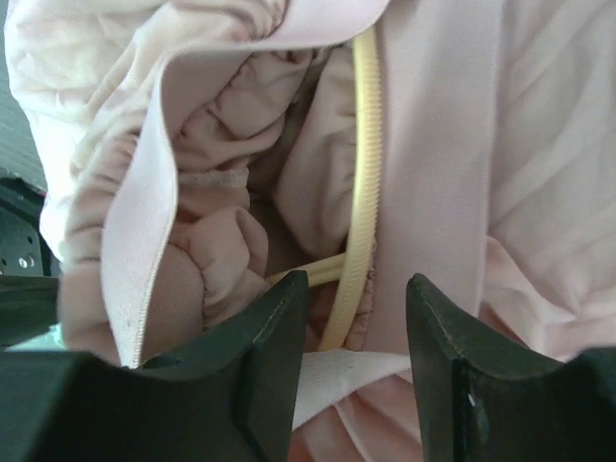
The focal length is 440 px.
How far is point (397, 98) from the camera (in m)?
0.152
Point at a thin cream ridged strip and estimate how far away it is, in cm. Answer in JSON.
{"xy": [366, 63], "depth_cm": 14.4}
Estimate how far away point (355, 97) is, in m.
0.154
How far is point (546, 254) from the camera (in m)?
0.181
